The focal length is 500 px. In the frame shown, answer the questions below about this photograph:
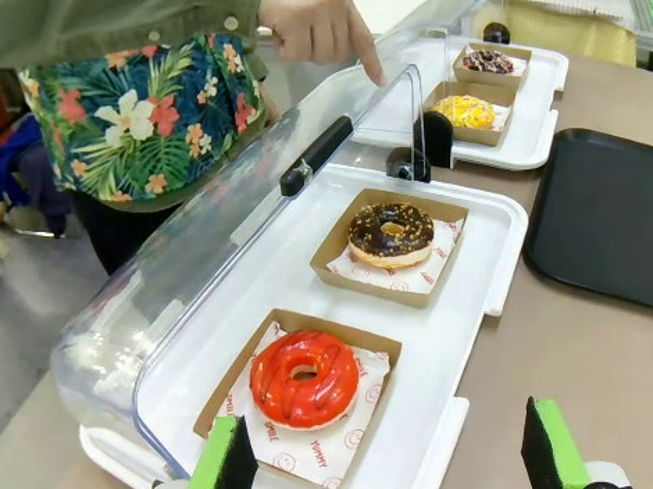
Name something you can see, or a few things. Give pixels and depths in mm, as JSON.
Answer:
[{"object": "red-glazed donut", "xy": [303, 375], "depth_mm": 432}]

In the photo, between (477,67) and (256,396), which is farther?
(477,67)

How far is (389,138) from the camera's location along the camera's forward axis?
716 millimetres

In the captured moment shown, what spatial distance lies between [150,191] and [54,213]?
1703mm

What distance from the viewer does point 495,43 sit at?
93.7 cm

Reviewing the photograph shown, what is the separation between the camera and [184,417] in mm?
428

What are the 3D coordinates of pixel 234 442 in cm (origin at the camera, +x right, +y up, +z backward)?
(-2.5, -5.2, -12.5)

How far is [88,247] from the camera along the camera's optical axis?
2.07 metres

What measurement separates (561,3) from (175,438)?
1.66m

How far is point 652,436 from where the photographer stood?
13.83 inches

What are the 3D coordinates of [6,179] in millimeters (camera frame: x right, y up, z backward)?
(-1521, 321, -2046)

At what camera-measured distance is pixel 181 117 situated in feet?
2.23

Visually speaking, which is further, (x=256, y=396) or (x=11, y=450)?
(x=11, y=450)

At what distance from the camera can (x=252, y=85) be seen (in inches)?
30.30

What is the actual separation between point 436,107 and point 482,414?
0.51m

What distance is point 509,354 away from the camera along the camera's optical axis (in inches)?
17.42

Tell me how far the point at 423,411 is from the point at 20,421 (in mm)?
1543

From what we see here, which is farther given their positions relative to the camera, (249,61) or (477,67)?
(477,67)
